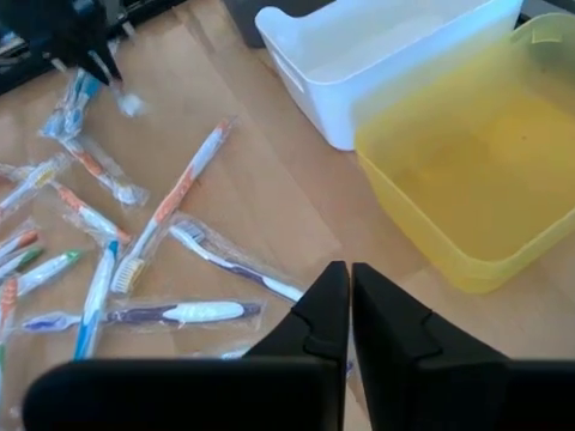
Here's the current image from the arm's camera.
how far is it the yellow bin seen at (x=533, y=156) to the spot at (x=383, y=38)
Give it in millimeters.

About 201 millimeters.

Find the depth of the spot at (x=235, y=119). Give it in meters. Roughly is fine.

About 0.40 meters.

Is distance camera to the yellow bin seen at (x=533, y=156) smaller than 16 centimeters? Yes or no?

No.

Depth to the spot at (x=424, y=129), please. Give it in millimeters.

About 280 millimeters.

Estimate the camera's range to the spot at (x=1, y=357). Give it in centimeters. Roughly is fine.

About 30 centimeters.

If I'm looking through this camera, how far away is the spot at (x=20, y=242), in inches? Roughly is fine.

About 15 inches.

